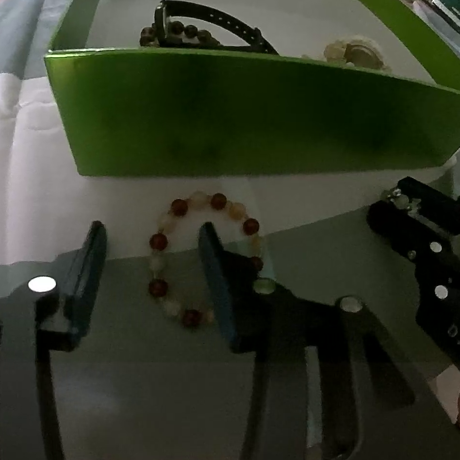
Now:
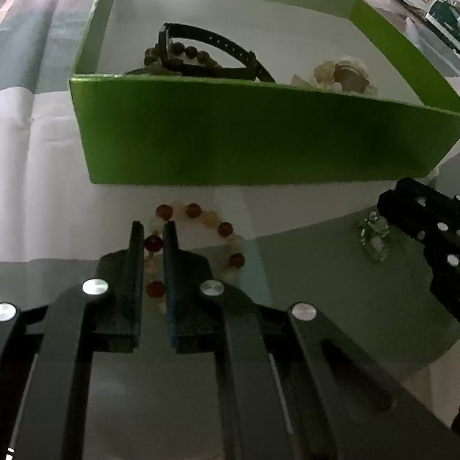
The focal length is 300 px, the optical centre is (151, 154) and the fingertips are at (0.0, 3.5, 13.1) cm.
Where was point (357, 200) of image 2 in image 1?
[373, 190]
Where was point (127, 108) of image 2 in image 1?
[111, 87]
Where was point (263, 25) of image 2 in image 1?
[268, 4]
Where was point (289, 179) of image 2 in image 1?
[301, 167]
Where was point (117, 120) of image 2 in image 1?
[100, 101]
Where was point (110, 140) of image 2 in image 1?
[95, 126]
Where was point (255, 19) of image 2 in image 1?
out of view
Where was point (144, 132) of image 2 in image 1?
[134, 115]
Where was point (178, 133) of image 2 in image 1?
[173, 115]
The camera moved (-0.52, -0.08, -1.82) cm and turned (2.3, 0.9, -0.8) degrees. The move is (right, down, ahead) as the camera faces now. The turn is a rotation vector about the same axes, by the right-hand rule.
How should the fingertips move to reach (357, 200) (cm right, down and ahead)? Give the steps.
In image 1: (373, 190)
Lens distortion: too large to triangulate
Estimated depth ≈ 16.4 cm
Right of the camera ≈ 13.8 cm
Down from the camera ≈ 3.1 cm
Offset = (right, down, depth) - fingertips = (13.8, 3.1, 16.4) - (0.0, 3.5, 13.1) = (13.8, -0.4, 3.3) cm
Would the fingertips close on that exact spot? no
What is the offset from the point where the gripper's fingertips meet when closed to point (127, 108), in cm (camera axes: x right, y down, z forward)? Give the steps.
In image 1: (111, 87)
Lens distortion: small
With the camera's turn undone = (111, 87) rotated by (-2.3, -0.9, 0.8) degrees = (107, 99)
Disparity in x = 107 - 127 = -20 px
Pixels from centre = 107 - 151 = -44 px
Depth = (focal length * move right - pixels from centre * move ahead) / disparity = (300 * (-0.52) - (-44) * (-1.82)) / (-20) = (-156 - 80.08) / (-20) = -236.08 / (-20) = 11.8 cm
Right of the camera = (x - centre x) * depth / focal length = (127 - 151) * 11.8 / 300 = -0.9 cm
Down from the camera = (y - centre y) * depth / focal length = (108 - 154) * 11.8 / 300 = -1.8 cm
Offset = (right, down, depth) - fingertips = (-0.9, -1.8, 11.8) - (0.0, 3.5, 13.1) = (-0.9, -5.3, -1.3) cm
Would the fingertips close on that exact spot? no
